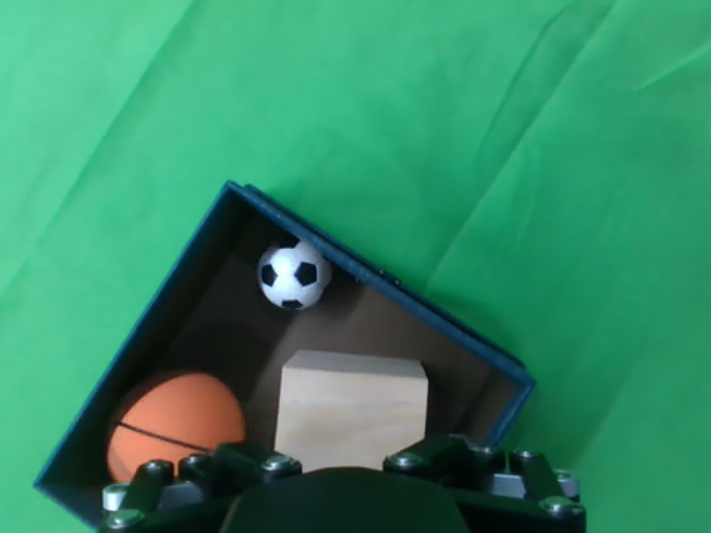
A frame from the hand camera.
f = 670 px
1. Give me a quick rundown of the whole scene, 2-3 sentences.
An open dark blue box sits at an angle on a wrinkled green cloth. Inside it are a small soccer ball, an orange ball with a black line and a pale wooden block. Dark gripper hardware covers part of the bottom of the view.
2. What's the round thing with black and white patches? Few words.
A small toy soccer ball
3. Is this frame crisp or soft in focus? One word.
Soft
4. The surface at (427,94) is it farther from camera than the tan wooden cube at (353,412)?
yes
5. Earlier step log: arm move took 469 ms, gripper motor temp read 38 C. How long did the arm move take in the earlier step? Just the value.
469 ms
